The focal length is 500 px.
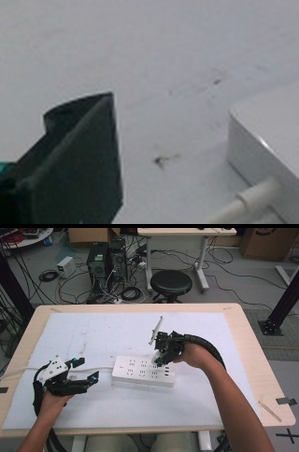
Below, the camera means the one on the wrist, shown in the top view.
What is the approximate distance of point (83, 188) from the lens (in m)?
0.088

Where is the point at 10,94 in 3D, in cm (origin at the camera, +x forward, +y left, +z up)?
(30.2, 7.6, 1.0)

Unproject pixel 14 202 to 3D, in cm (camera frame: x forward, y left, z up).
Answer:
(7.1, 1.7, -1.2)

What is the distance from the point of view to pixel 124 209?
0.734 feet

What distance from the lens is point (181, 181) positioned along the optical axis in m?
0.234

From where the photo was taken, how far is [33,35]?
1.182 feet

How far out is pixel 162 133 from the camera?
263mm

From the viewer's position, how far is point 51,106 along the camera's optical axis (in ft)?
0.955

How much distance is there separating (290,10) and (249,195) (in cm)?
21.8

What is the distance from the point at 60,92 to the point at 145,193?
0.323 feet

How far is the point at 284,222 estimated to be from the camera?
0.681ft

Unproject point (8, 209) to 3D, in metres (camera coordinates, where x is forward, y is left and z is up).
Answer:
(0.072, 0.018, -0.013)

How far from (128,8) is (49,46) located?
0.074 metres

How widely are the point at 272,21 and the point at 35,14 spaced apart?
0.571 feet

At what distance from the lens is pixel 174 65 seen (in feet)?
1.039

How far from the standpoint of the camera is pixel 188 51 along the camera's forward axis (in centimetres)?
33.0
